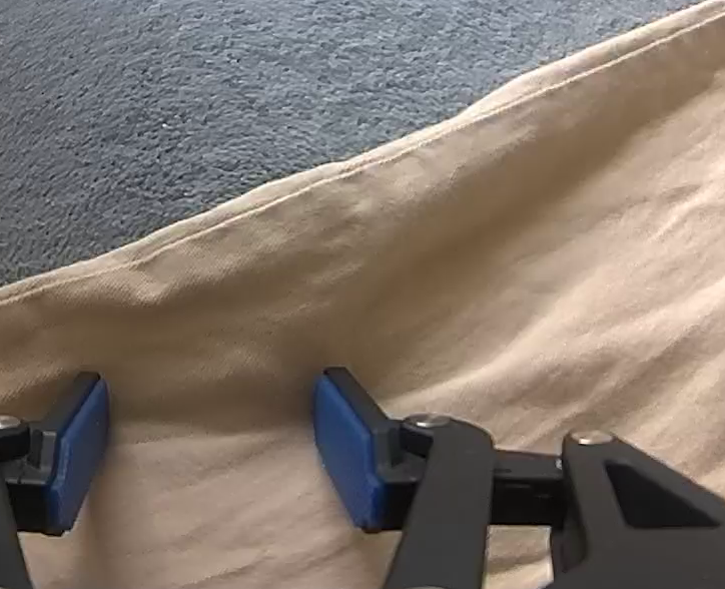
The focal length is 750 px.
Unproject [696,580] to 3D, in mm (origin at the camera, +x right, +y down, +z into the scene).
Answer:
(35, 30, 67)

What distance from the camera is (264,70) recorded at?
23.0 cm

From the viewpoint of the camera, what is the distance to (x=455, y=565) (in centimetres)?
7.3

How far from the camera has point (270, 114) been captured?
22.1 centimetres

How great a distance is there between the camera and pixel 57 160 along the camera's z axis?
20.8cm

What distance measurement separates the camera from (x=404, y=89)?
23.0cm

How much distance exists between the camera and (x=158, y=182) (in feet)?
0.68

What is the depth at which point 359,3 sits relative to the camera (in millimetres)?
247

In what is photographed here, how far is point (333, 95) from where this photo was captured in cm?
22.7

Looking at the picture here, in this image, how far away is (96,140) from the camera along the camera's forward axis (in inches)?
8.35
